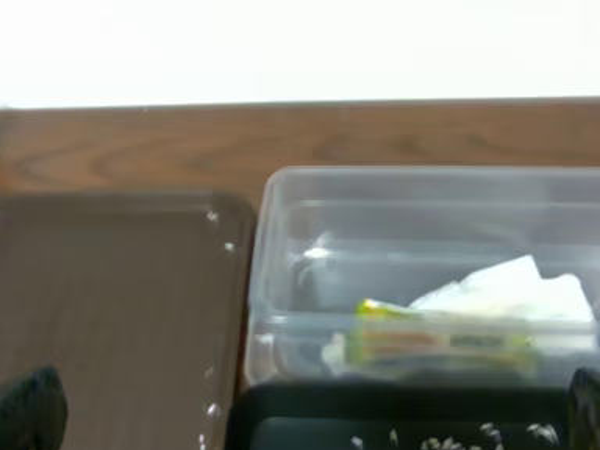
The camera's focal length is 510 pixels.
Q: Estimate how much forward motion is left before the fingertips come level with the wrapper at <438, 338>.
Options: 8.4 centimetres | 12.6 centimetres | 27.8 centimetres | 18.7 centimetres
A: 18.7 centimetres
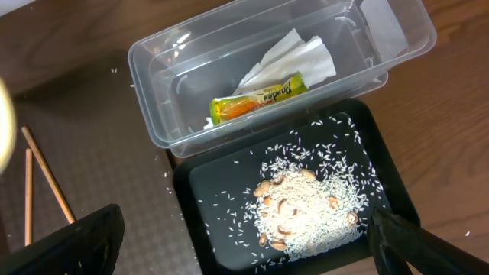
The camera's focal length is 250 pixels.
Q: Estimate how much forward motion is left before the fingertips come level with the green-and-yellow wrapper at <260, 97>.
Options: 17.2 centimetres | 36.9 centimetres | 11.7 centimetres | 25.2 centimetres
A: 25.2 centimetres
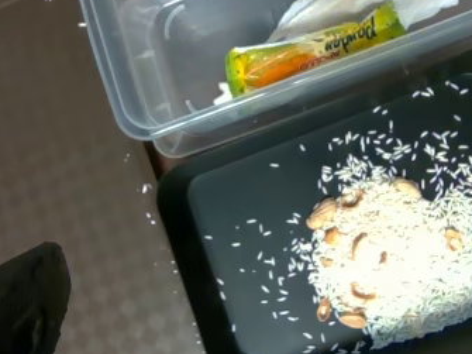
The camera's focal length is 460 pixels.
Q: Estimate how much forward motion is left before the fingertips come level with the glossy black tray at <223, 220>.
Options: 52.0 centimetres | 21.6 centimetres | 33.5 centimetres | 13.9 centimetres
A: 21.6 centimetres
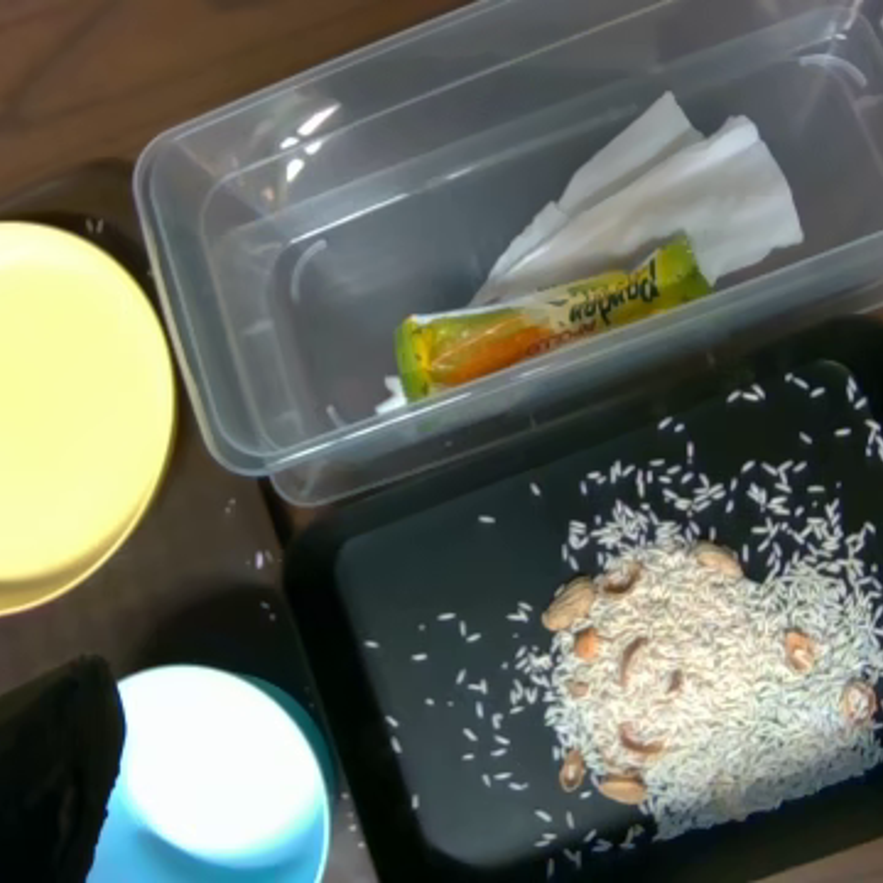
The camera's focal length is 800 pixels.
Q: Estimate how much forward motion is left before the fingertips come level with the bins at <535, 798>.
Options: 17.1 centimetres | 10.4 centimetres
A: 17.1 centimetres
